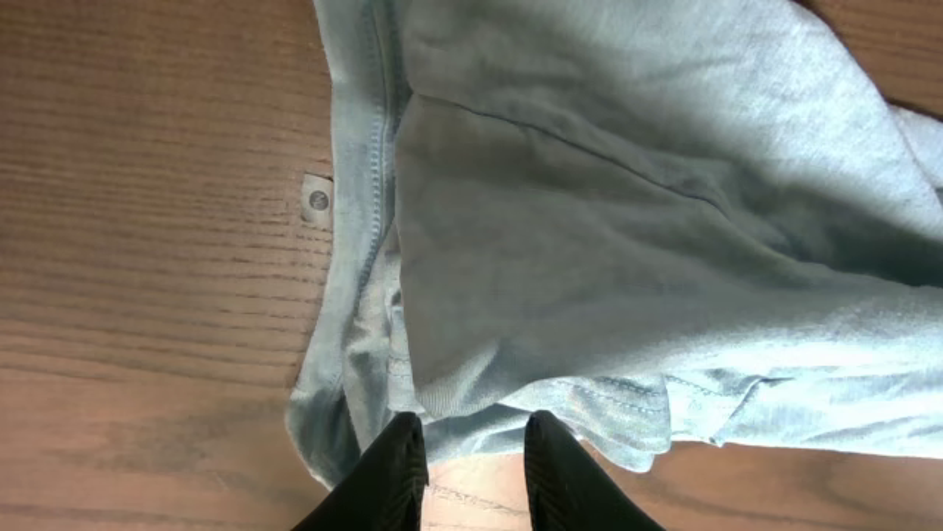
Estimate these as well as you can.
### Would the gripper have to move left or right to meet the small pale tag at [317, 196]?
left

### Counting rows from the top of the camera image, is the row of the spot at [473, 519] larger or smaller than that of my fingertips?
larger

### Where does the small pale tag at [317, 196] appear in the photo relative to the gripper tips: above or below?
above

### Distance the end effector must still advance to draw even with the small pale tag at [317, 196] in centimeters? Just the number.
8.1

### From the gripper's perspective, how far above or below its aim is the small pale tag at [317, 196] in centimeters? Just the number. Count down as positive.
-2.3

